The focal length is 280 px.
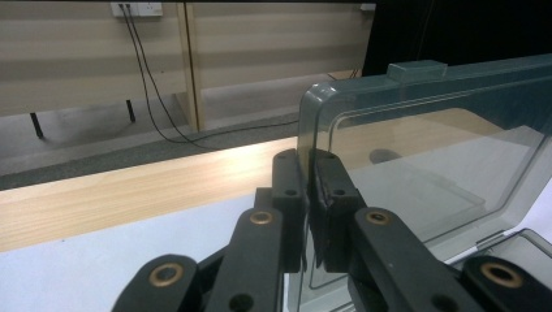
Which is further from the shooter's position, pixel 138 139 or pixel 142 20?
pixel 138 139

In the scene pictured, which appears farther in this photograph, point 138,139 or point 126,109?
point 126,109

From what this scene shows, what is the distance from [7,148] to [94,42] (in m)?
0.760

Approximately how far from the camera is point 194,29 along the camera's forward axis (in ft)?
3.975

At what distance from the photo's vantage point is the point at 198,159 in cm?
34.6

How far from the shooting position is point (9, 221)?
0.258 meters

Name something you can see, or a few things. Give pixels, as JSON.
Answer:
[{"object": "lid", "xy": [422, 150]}]

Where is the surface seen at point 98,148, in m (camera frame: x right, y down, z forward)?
(-0.885, -0.037, 1.395)

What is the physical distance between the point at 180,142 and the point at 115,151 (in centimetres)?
31.1

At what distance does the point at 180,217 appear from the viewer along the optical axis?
0.249 m

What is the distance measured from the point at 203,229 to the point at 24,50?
1.207m

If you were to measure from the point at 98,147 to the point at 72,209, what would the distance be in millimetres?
1325

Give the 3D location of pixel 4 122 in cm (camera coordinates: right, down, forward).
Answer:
(-143.4, -17.7, 148.1)

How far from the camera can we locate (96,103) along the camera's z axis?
1.200m

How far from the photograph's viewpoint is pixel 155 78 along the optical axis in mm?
1246

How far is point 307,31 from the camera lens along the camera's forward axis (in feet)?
4.668

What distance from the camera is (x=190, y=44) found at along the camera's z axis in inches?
48.79
